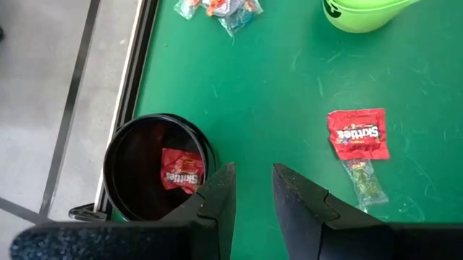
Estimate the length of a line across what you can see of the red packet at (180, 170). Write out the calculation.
Physical span ≈ 6.0 cm
Edge pixels: (178, 187), (184, 152)
Span in pixels = √((184 - 178)² + (187 - 152)²) = 36 px
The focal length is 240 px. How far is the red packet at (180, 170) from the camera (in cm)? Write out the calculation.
Depth = focal length × physical span / span in pixels = 240 × 6.0 / 36 = 40.0 cm
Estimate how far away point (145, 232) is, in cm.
3.5
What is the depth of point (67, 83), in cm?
154.4
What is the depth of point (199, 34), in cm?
41.7
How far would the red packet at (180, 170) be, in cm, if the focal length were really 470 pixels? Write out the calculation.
Depth = focal length × physical span / span in pixels = 470 × 6.0 / 36 = 78.3 cm
